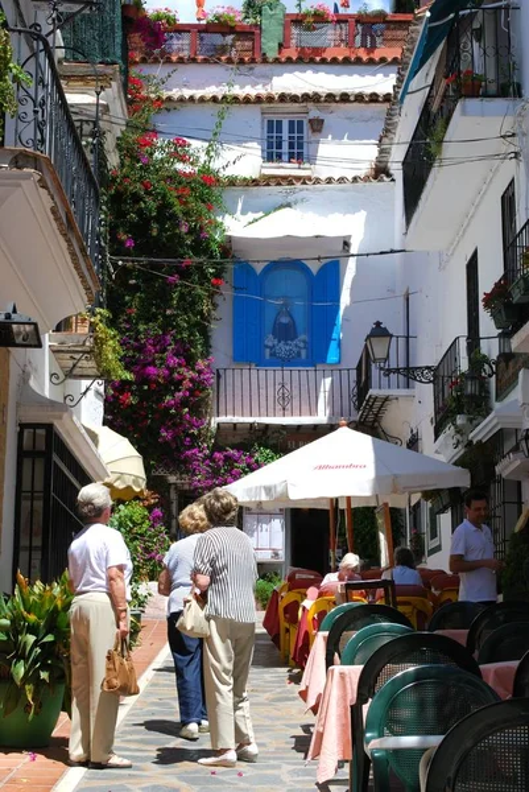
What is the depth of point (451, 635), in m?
8.41
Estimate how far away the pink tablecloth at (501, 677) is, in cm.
640.2
